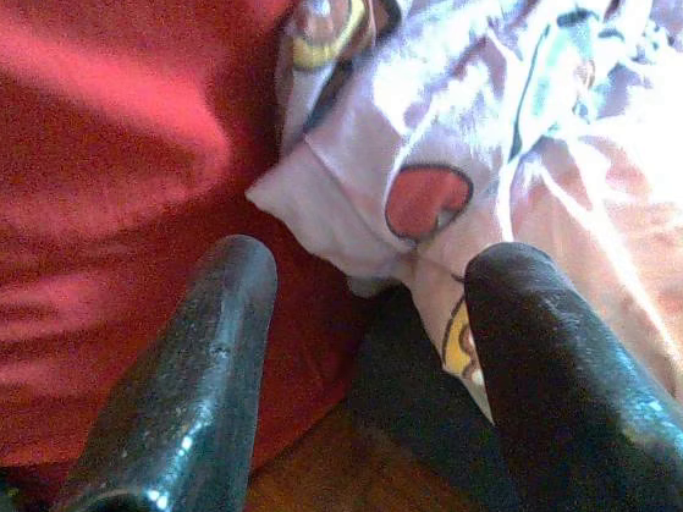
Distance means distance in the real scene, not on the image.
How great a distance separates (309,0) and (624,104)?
0.242 meters

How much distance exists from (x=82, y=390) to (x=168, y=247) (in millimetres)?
117

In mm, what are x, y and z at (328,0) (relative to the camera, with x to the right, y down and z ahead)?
(-8, -141, 267)

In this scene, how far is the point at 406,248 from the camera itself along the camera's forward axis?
311 millimetres

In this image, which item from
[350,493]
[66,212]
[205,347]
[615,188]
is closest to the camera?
[205,347]

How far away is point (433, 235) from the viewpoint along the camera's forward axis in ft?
1.029

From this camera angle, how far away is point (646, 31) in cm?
41.5

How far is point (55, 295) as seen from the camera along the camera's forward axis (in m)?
0.260

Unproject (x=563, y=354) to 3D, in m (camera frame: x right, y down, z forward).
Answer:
(0.030, 0.013, 0.067)

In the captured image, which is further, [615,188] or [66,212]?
[615,188]

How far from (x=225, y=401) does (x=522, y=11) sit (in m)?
0.348

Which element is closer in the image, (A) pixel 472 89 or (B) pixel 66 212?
(B) pixel 66 212

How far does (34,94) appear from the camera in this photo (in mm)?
179

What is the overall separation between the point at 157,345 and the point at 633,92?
1.329 feet

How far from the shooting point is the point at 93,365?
1.030ft

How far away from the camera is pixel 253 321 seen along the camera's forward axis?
7.8 cm

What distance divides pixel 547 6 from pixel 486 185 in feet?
0.464

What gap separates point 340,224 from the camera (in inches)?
11.66

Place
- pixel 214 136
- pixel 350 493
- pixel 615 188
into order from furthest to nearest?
1. pixel 350 493
2. pixel 615 188
3. pixel 214 136

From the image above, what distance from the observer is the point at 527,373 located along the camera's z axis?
0.076 metres

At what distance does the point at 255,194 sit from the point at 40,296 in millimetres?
126

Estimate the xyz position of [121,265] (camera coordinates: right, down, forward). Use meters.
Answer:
(-0.125, 0.006, 0.278)
